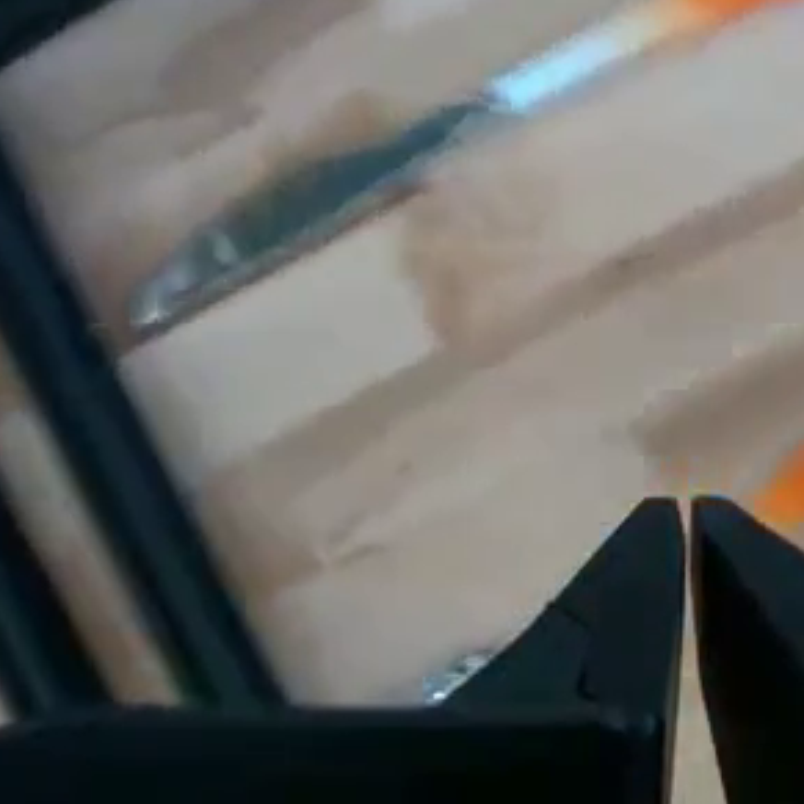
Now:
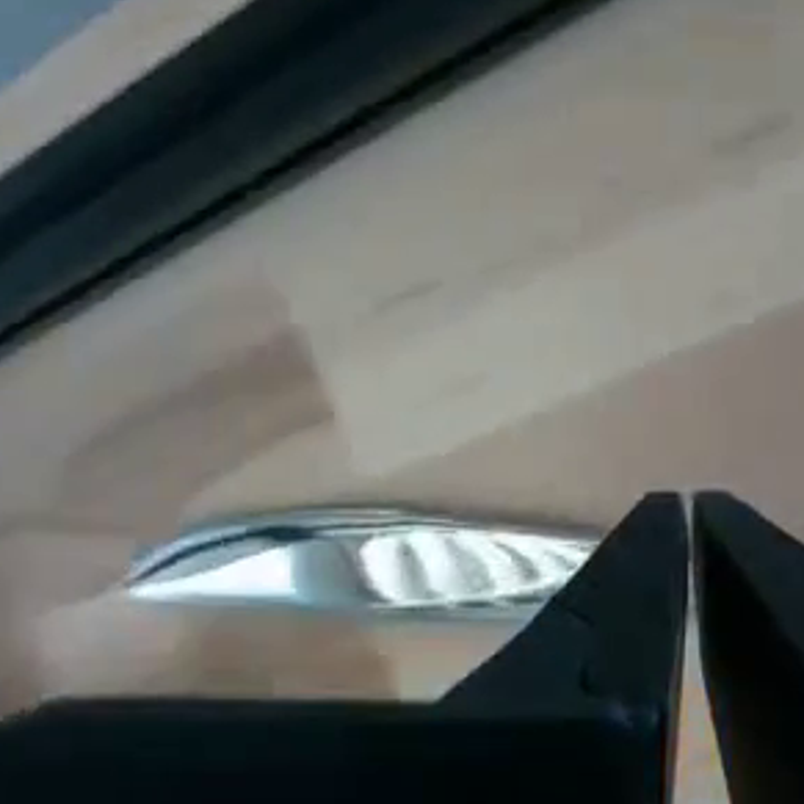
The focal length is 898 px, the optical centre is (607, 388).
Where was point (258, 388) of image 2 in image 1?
out of view
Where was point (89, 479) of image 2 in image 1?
[181, 71]
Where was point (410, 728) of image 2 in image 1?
on the gripper
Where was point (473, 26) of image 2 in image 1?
out of view
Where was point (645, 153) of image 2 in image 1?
out of view
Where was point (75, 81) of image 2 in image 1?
out of view
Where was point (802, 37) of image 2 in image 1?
out of view
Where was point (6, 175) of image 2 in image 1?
out of view
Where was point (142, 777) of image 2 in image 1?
on the gripper
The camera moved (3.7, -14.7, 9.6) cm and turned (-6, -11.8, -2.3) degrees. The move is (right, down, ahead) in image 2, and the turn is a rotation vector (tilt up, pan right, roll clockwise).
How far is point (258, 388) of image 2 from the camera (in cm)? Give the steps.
Same point in image 1: out of view, so can't triangulate
Depth by eye ≈ 16.4 cm
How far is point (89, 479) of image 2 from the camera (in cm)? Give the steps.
Same point in image 1: (181, 71)
Lens distortion: small
With the camera's turn undone = (181, 71) rotated by (6, 11.8, 2.3) degrees = (391, -25)
Shift in y = -25 − 479 = -504 px
Pixels from centre = -25 − 388 = -413 px
Depth = (focal length × move down − pixels from centre × move ahead) ÷ shift = (898 × (-14.7) − (-413) × 9.6) ÷ (-504) = (-13200.6 − (-3964.8)) ÷ (-504) = -9235.8 ÷ (-504) = 18.3 cm
